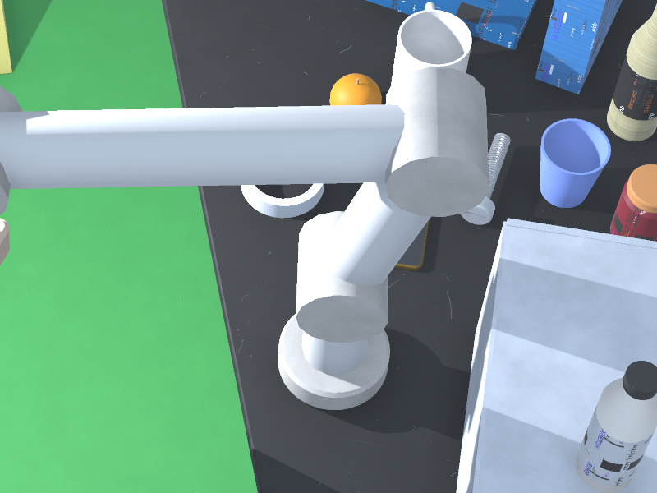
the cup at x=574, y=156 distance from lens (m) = 1.96
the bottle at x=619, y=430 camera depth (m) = 1.42
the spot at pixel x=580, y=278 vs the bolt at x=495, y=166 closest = spot at pixel x=580, y=278
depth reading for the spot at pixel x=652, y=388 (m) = 1.39
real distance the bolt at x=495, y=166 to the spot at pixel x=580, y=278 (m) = 0.33
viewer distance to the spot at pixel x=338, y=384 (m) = 1.77
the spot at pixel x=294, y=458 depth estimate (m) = 1.76
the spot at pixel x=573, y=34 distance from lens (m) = 1.97
